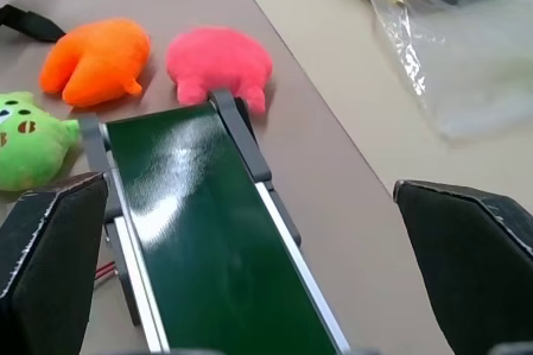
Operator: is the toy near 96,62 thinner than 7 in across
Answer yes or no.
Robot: yes
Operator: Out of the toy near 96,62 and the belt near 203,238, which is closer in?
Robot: belt
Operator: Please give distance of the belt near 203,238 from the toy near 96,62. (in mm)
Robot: 205
